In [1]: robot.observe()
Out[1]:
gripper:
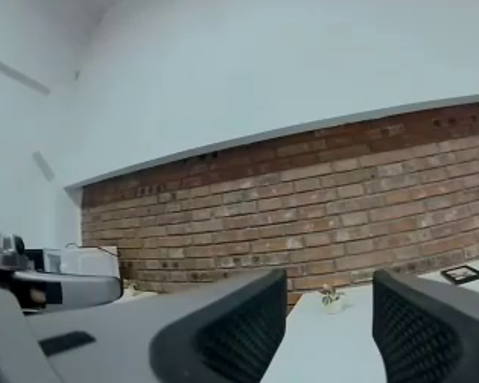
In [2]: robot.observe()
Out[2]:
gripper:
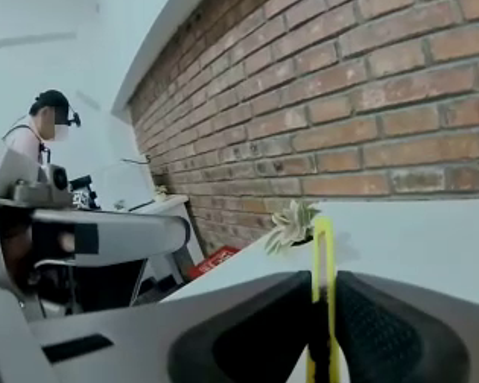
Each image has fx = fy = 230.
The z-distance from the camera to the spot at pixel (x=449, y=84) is 23.5 centimetres.
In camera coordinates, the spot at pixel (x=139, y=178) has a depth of 123.4 centimetres.
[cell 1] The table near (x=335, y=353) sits 42.4 centimetres from the camera.
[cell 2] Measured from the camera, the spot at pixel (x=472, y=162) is 24.2 centimetres away.
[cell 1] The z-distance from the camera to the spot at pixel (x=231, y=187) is 112.4 centimetres.
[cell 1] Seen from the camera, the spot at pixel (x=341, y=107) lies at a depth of 77.9 centimetres.
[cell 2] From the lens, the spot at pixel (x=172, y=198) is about 125.7 centimetres away.
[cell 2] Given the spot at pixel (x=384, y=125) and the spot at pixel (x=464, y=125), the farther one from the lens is the spot at pixel (x=384, y=125).
